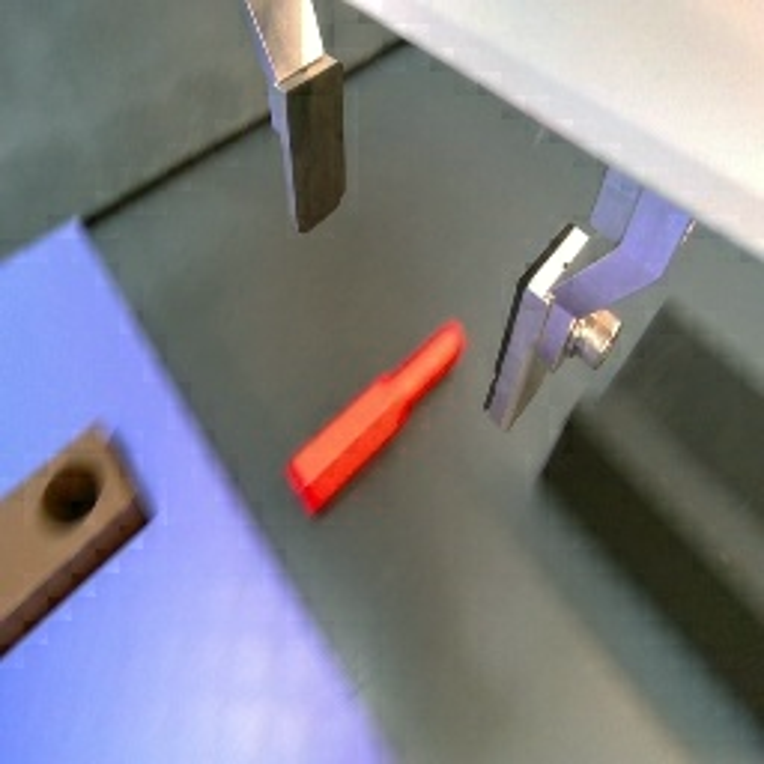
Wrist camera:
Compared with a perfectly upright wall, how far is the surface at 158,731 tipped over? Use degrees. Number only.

90

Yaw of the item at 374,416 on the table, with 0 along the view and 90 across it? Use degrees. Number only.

45

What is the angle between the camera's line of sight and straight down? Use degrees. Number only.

35

